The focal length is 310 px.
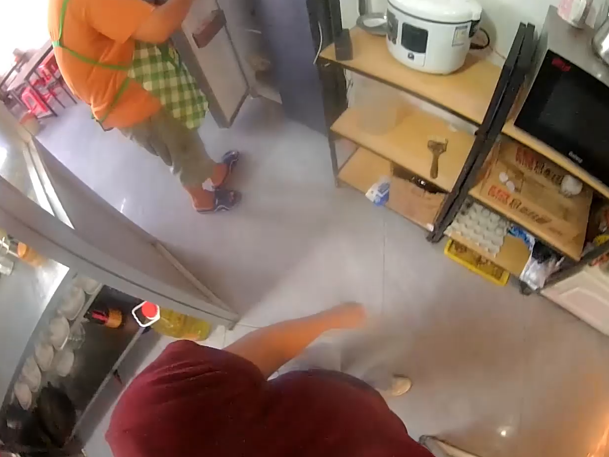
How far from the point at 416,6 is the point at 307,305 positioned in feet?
4.14

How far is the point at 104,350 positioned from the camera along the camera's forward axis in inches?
56.66

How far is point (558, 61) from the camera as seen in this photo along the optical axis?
397 millimetres

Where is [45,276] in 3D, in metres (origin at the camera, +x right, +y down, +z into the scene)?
(-0.800, 0.171, 0.679)

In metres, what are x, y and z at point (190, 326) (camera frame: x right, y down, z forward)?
(-0.536, 0.471, 1.321)

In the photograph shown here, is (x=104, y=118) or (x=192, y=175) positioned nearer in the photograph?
(x=104, y=118)

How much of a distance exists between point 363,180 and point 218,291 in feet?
3.10

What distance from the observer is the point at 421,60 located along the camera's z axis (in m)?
0.69

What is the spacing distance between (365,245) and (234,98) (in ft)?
3.97

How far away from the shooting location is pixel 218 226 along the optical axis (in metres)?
1.65

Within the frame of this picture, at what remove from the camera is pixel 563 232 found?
30.17 inches

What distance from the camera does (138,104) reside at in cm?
87.7

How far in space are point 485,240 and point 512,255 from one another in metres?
0.17

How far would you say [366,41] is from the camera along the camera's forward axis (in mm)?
853

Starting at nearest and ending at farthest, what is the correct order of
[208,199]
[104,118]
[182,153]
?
1. [104,118]
2. [182,153]
3. [208,199]

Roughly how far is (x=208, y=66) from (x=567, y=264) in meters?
1.95

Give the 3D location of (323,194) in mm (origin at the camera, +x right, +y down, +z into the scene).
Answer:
(100, -180, 1593)

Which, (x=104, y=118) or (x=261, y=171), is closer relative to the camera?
(x=104, y=118)

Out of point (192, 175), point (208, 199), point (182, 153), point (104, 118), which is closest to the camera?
point (104, 118)

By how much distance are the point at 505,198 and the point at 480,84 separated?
1.306 feet

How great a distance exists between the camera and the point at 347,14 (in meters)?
0.90

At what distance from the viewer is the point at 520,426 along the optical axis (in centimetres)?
110.2
